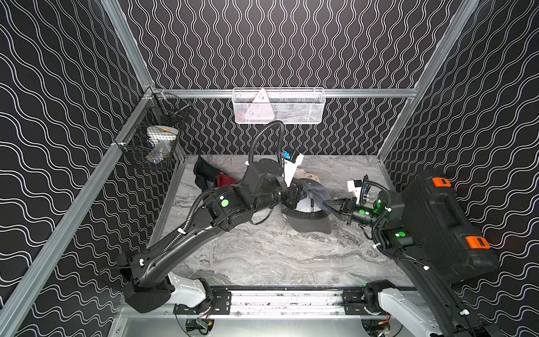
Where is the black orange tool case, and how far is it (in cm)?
(431, 203), 76.0 cm
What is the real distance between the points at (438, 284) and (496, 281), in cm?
32.6
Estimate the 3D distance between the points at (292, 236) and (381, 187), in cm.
49.7
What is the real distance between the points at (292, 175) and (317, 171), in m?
0.69
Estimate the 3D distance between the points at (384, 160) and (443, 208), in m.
0.56
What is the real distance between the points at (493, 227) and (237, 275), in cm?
84.7
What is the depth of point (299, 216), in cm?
80.2
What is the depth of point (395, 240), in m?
0.55
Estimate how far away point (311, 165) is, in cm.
119.5
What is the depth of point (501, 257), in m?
0.59
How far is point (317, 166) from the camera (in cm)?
119.1
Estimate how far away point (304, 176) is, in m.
1.02
